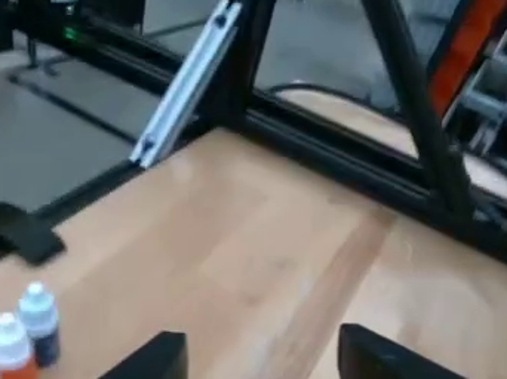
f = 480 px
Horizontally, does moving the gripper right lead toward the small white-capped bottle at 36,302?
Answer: no
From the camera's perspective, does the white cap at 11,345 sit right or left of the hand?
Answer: left
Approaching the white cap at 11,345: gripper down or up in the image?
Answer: down
